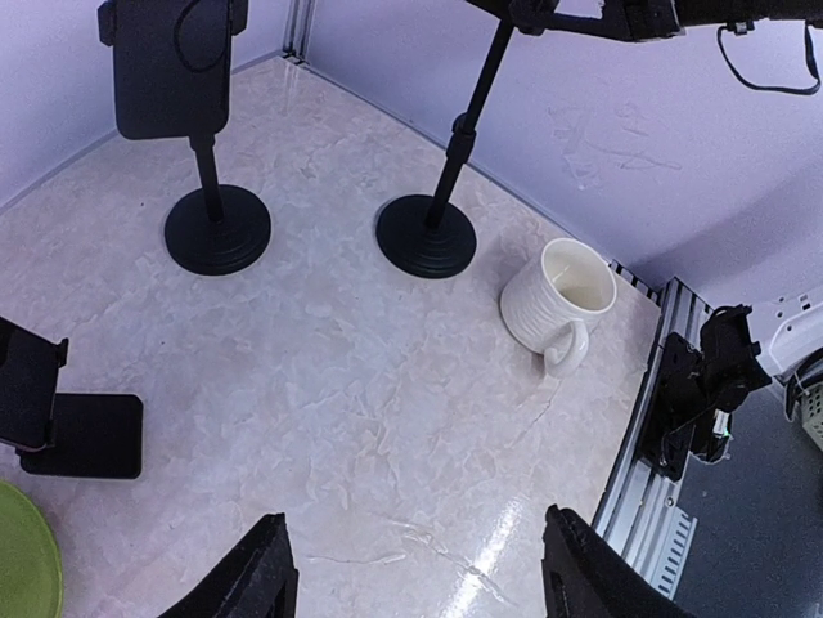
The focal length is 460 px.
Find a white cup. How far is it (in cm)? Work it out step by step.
Position in the image: (553, 303)
Endpoints: (525, 266), (590, 331)
Size in the image = √((590 - 525)² + (331 - 266)²) = 92 px
Real size ≈ 8.9 cm
Distance = focal length · real size / size in the image = 460 · 8.9 / 92 = 44.5 cm
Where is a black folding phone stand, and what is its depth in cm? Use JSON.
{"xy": [64, 434], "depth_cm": 28.7}
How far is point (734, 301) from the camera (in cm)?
57.9
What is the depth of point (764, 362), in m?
0.355
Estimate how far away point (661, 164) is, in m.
0.523
